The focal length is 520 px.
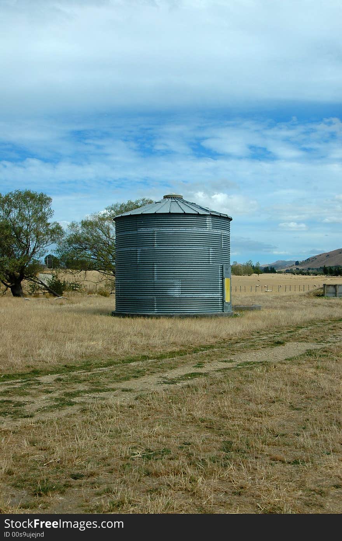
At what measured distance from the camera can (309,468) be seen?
224 inches

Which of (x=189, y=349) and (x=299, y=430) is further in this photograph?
(x=189, y=349)

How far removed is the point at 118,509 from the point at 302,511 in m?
1.64

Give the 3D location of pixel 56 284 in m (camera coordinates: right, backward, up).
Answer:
(-9.51, -43.28, -1.19)

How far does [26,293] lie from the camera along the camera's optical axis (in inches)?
1710

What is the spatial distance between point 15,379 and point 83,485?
6.32 meters

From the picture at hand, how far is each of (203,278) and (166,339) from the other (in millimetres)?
8029

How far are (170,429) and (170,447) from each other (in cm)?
73

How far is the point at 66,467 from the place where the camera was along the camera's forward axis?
5832 millimetres

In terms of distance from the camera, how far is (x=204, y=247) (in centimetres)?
2462

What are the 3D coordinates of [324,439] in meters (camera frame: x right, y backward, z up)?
(1.96, -6.67, -2.15)

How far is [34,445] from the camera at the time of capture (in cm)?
656

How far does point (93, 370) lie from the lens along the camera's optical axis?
12.1 metres

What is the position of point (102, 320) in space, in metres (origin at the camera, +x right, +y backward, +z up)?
(-2.90, -21.95, -2.10)

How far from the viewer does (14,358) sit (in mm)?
12797

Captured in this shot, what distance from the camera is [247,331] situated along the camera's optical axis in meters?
19.6

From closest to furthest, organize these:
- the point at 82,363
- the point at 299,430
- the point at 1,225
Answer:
the point at 299,430 < the point at 82,363 < the point at 1,225

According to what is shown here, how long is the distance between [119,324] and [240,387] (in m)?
11.2

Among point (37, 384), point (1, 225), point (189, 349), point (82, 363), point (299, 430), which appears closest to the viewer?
point (299, 430)

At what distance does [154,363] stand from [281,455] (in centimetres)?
714

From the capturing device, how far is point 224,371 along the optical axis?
38.7 ft

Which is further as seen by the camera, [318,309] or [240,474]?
[318,309]
